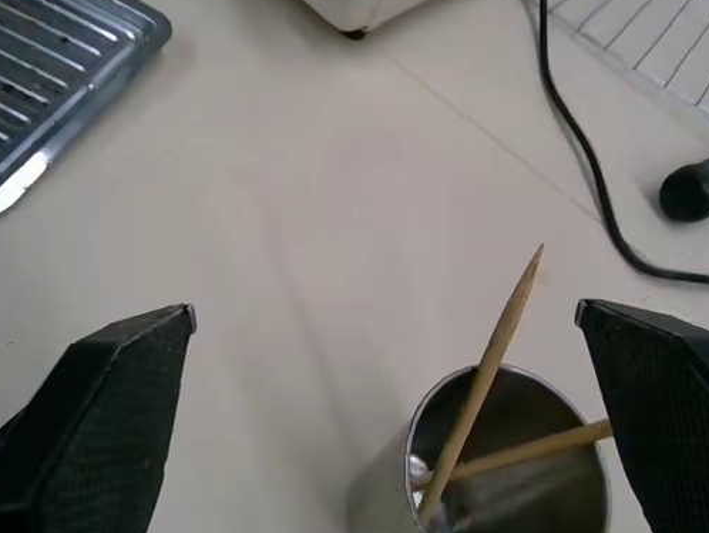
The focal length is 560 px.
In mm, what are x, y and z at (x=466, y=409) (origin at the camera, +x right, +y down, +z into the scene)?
(31, 40, 157)

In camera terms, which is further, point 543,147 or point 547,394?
point 543,147

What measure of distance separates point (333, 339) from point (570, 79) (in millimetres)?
287

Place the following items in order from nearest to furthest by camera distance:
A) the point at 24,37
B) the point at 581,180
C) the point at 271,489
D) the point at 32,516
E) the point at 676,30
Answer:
1. the point at 32,516
2. the point at 271,489
3. the point at 24,37
4. the point at 581,180
5. the point at 676,30

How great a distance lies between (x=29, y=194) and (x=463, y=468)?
0.736 feet

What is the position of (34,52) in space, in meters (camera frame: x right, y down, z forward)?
(-0.166, -0.111, 0.293)

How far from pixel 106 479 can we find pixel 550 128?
37.3 cm

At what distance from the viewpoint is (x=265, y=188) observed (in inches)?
11.61

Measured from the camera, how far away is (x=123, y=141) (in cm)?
28.7

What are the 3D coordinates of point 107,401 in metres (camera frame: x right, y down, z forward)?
(-0.030, 0.016, 0.068)

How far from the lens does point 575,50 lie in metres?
0.434

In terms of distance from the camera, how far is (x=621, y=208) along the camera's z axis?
0.358m

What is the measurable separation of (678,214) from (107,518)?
378 mm

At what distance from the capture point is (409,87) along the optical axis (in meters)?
0.364

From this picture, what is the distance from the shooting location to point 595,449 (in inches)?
6.16

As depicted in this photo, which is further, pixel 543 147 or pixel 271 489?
pixel 543 147

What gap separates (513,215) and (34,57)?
273 mm

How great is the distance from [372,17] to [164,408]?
1.013ft

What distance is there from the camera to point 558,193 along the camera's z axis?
1.153 feet

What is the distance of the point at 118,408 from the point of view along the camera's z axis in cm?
7.1

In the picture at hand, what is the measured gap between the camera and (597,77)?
1.391 ft

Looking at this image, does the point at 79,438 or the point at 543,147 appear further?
the point at 543,147

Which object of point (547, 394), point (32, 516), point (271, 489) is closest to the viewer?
point (32, 516)
